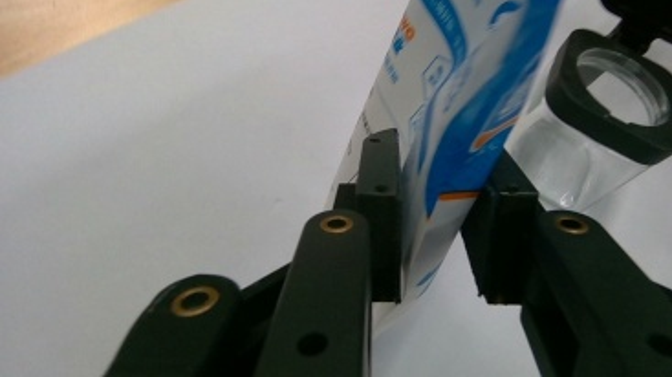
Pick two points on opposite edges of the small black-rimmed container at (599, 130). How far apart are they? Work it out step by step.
Real size ≈ 6.3 cm
Edge pixels: (543, 101), (651, 163)
Size in the image = √((651 - 543)² + (163 - 101)²) = 125 px
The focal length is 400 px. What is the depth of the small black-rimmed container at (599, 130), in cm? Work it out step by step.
Distance from the camera = focal length × real size / size in the image = 400 × 6.3 / 125 = 20.2 cm
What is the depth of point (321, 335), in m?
0.050
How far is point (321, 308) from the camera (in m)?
0.054
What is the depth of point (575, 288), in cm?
5.9
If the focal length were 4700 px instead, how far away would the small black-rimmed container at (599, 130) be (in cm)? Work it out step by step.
Distance from the camera = focal length × real size / size in the image = 4700 × 6.3 / 125 = 236.9 cm
